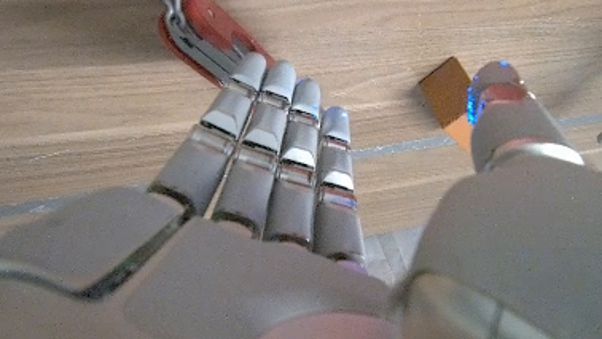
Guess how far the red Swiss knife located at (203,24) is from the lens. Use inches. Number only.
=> 7.6
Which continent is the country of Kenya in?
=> Kenya is in Africa.
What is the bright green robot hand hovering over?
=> The hand is grey, not green; it's over a wood-grain surface.
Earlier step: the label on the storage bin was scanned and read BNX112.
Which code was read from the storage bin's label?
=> The storage bin's label read BNX112.
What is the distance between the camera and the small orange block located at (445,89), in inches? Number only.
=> 12.1
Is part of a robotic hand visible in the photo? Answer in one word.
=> Yes
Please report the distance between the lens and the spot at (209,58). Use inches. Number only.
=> 8.2
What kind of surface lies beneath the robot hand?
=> A wood-grain surface
